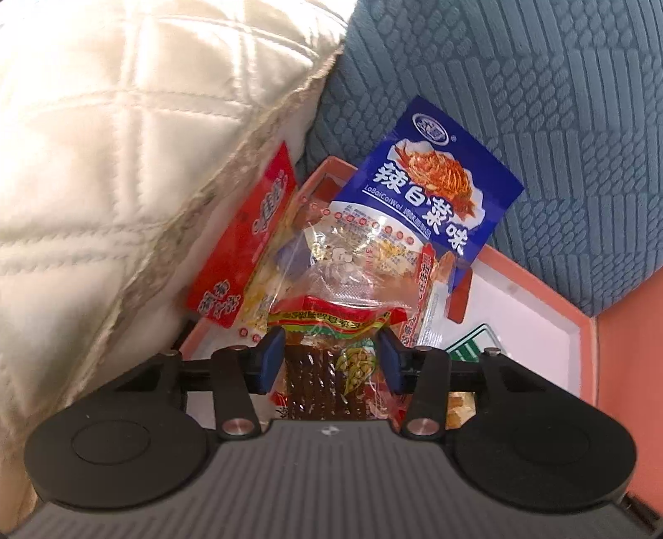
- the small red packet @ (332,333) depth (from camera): 15.1 centimetres
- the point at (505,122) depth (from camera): 18.9 centimetres
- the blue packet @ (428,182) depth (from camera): 23.2 centimetres
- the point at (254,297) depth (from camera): 18.1 centimetres
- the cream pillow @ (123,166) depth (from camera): 7.7 centimetres
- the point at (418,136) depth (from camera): 22.9 centimetres
